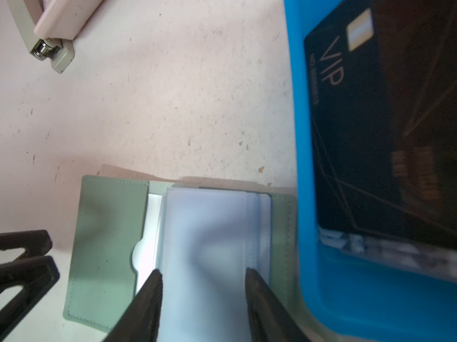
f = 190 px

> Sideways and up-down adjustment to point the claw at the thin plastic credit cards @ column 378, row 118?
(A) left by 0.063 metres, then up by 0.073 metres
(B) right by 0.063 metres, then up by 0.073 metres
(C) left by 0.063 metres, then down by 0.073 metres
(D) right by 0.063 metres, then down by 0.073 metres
(B) right by 0.063 metres, then up by 0.073 metres
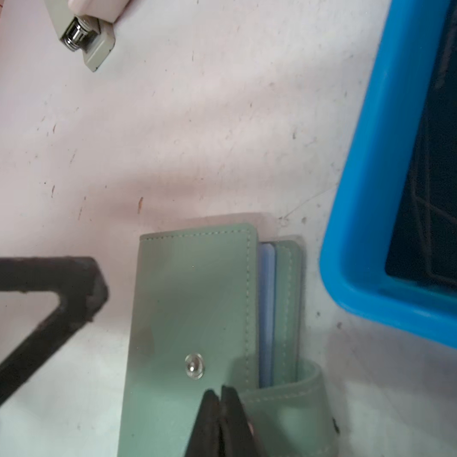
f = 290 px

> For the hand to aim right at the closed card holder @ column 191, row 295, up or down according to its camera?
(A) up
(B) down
(A) up
